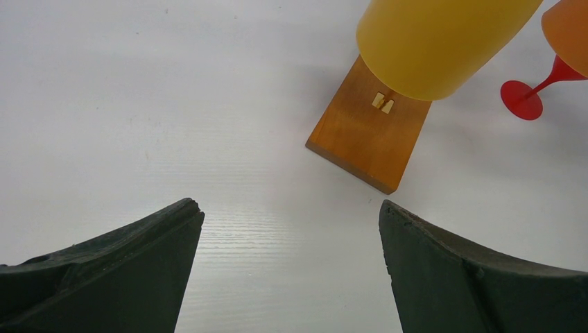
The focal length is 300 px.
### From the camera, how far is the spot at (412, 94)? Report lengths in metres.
The camera is 0.191 m from the spot at (412, 94).

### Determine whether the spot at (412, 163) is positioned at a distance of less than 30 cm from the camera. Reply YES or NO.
NO

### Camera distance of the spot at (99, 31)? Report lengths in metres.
It's 0.376 m away.

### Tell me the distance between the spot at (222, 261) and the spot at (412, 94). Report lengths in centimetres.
The distance is about 23.8 cm.

